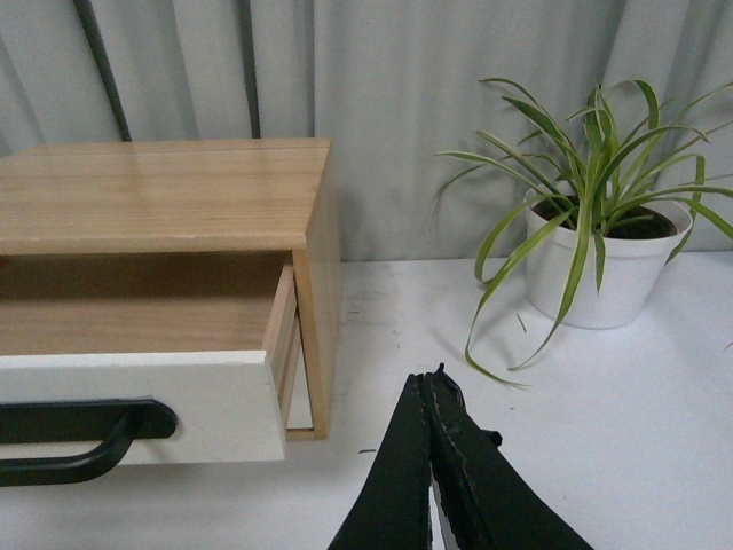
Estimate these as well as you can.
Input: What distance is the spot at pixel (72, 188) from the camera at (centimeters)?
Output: Somewhere near 40.0 centimeters.
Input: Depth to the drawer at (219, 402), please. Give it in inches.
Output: 9.1 inches from the camera.
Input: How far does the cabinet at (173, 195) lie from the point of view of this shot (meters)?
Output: The camera is 0.376 meters from the cabinet at (173, 195).
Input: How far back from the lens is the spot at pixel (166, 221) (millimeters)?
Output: Somewhere near 329 millimeters.
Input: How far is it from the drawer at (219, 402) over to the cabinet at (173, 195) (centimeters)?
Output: About 21.4 centimeters.
